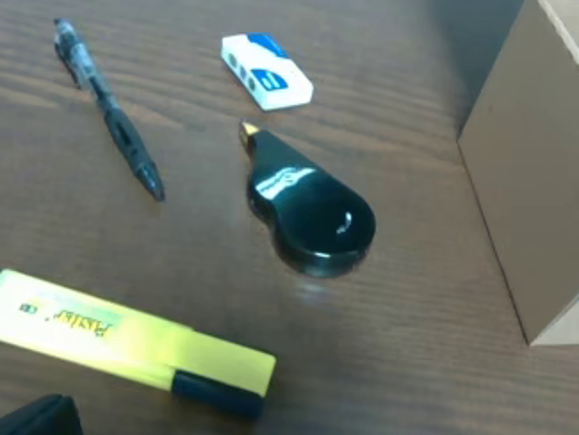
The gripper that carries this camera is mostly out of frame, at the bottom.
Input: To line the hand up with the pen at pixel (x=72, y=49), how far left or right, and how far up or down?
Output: Approximately 6 inches left and 1 inch up.
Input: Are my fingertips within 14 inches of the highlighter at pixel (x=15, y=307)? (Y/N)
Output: Y
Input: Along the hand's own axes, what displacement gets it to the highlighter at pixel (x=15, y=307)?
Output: In the end effector's own frame, reaching the highlighter at pixel (x=15, y=307) takes a move of 5 inches left, 2 inches down and 4 inches forward.
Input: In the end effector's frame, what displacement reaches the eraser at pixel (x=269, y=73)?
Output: Travel 2 inches left, 0 inches up and 10 inches forward.
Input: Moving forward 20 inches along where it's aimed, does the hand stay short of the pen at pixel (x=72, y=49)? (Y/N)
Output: N
